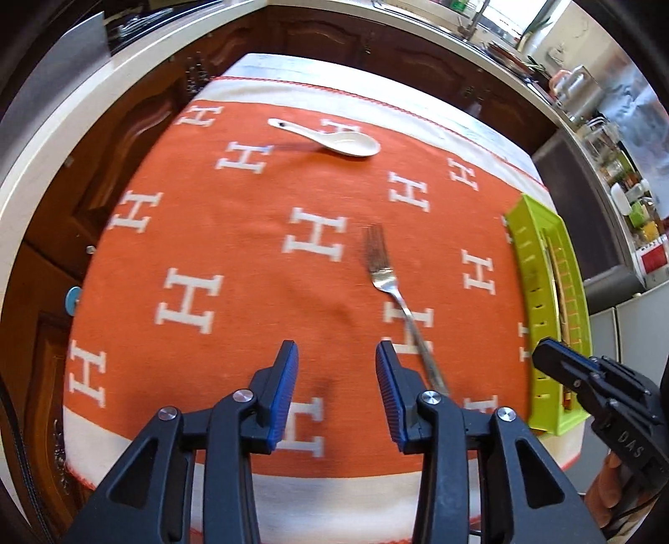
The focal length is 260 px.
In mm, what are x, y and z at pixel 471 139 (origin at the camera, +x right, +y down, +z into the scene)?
(249, -260, 359)

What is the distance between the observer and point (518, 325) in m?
0.235

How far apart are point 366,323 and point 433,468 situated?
0.147 metres

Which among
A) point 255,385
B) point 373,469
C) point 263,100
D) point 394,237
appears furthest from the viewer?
point 263,100

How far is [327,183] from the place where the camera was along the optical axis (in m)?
0.233

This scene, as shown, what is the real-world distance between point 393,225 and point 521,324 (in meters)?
0.191

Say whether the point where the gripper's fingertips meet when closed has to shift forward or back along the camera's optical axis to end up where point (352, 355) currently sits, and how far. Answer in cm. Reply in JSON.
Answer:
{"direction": "forward", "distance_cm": 5.4}

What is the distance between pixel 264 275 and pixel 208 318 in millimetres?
54

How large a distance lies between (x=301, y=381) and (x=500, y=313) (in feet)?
0.706

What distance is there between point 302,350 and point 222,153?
205 millimetres

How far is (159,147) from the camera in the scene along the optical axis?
205 millimetres

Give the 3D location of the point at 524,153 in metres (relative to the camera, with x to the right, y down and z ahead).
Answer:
(0.460, -0.313, 0.431)

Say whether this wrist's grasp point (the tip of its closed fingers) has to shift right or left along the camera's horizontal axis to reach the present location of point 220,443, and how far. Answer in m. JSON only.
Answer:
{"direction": "left", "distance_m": 0.031}

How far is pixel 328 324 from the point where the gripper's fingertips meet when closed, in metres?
0.058

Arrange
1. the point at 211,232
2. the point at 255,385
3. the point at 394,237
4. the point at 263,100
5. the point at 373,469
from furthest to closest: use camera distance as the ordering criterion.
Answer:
the point at 263,100 > the point at 394,237 > the point at 211,232 > the point at 373,469 > the point at 255,385

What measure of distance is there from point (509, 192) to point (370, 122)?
9.59 inches

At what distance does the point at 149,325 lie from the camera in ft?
0.508

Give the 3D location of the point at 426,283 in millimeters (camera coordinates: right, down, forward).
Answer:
(84, 0, 221)

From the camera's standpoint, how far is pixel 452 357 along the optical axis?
202 mm

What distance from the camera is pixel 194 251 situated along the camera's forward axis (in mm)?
182

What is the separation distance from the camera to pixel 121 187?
0.251m

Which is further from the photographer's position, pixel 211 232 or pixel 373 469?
pixel 211 232

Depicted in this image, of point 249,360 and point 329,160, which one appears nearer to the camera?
point 249,360

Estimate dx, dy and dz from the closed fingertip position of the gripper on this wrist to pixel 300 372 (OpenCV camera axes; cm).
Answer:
(-2.3, 2.7, 4.1)

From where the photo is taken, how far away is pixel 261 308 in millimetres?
181

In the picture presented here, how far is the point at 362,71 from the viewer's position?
0.361m
